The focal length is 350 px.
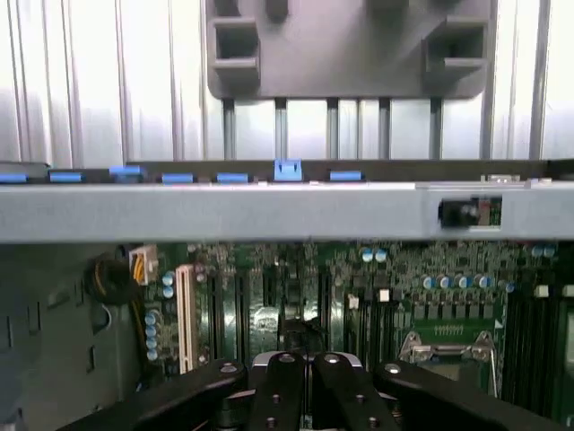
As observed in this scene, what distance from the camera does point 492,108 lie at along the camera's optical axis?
0.27 meters

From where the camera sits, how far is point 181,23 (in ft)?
0.86

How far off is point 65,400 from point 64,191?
138 mm

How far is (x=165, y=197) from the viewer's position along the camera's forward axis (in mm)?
108

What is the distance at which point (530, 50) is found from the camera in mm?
267

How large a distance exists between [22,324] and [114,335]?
88 millimetres

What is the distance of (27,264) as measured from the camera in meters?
0.16

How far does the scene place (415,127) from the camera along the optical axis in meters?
0.27

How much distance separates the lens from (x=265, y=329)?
268 mm

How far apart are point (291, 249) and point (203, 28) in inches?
7.01

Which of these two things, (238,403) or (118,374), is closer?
(238,403)

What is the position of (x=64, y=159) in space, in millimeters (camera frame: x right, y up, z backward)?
(-172, 47, -271)

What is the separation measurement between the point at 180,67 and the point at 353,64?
0.13 m

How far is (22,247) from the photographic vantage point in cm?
15.4

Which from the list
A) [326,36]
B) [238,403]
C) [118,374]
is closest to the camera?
[238,403]

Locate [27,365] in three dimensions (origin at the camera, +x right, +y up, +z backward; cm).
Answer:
(-11.7, -6.5, -15.7)

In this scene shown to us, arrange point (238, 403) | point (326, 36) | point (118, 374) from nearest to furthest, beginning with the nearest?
point (238, 403)
point (118, 374)
point (326, 36)

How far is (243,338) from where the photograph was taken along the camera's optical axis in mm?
268

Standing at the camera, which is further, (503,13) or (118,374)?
(503,13)

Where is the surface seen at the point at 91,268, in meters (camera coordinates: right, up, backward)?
(-0.115, -0.029, -0.208)

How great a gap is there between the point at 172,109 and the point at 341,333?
21.4 cm

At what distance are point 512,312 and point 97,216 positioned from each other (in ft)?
0.94
